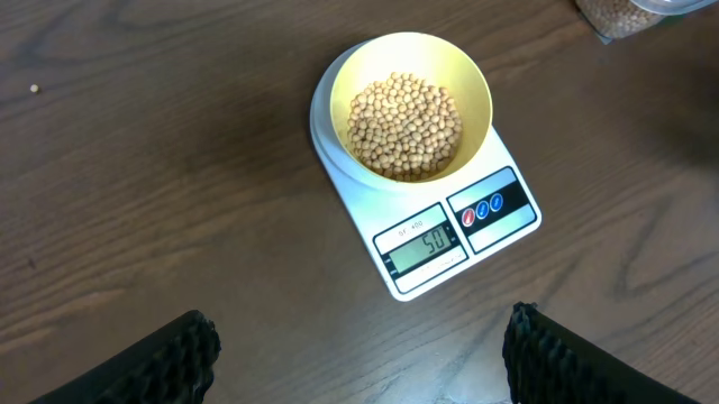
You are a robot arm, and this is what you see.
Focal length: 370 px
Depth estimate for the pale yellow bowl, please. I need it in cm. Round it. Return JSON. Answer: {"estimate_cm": 30}
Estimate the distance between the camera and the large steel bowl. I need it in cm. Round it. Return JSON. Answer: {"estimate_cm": null}
